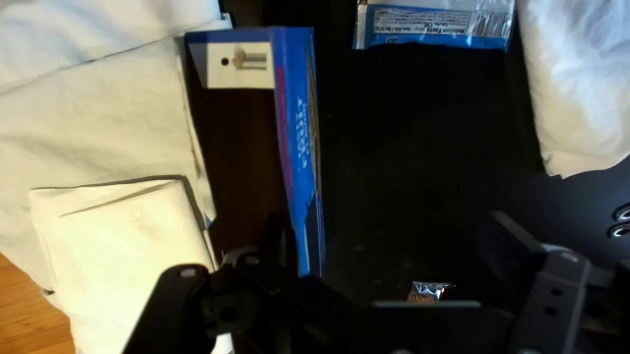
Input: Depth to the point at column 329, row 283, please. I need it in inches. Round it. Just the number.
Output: 15
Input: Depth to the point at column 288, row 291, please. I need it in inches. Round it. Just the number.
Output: 4
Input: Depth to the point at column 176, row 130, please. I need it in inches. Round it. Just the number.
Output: 10
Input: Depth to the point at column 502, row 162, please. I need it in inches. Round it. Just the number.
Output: 14
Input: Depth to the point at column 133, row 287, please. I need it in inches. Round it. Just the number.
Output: 11
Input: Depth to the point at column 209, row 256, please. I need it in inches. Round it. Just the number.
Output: 12
